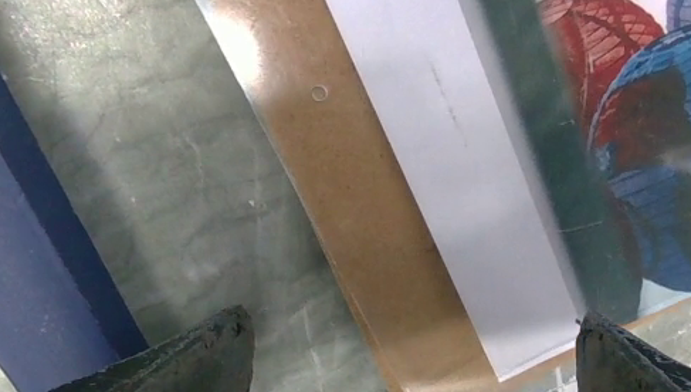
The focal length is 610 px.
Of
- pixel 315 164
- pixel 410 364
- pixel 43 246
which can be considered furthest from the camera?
pixel 410 364

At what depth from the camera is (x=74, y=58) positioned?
13.3 centimetres

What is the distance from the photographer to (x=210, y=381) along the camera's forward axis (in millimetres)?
123

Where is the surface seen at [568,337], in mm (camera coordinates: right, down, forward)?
(66, 42, 171)

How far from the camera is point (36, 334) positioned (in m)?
0.128

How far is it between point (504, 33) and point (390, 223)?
2.07 inches

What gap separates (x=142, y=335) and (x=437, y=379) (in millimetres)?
79

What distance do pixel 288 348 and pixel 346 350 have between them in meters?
0.015

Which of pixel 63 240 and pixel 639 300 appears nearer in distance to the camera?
pixel 63 240

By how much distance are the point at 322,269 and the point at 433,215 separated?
0.102 ft

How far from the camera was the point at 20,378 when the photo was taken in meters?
0.130

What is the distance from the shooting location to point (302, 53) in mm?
138

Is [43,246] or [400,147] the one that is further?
[400,147]

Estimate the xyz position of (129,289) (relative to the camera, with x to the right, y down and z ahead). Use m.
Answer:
(-0.049, 0.022, 0.149)

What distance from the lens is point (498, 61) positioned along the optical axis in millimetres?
142

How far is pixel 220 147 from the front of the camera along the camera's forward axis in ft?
0.469

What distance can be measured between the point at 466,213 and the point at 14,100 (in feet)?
0.328

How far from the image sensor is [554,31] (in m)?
0.142

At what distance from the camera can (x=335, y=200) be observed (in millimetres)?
149

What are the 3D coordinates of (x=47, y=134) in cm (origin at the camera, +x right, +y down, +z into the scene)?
(-6.0, -1.2, 13.6)

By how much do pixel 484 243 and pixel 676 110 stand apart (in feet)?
0.204

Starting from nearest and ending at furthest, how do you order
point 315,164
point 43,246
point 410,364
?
1. point 43,246
2. point 315,164
3. point 410,364

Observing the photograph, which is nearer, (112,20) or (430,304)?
(112,20)
